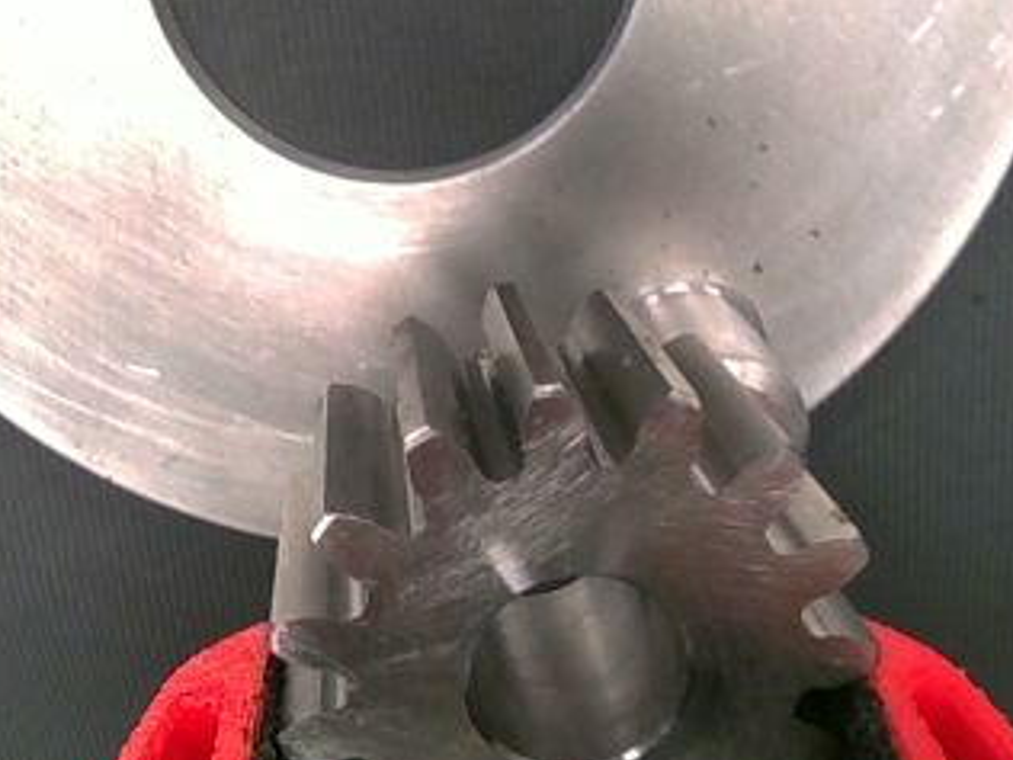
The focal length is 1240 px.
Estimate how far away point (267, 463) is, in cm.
14.1
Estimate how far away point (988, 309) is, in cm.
14.1
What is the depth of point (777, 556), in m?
0.077
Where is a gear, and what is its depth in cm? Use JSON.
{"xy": [511, 713], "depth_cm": 8.5}
